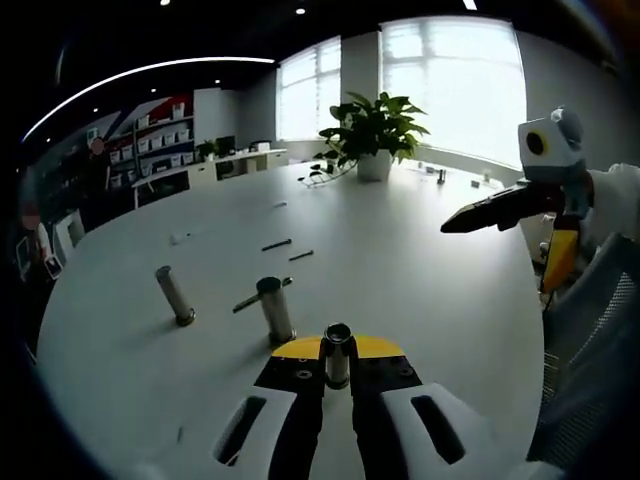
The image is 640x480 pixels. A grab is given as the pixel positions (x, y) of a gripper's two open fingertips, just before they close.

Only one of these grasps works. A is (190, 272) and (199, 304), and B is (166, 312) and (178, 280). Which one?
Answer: B

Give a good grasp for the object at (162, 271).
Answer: [[158, 304], [190, 286]]

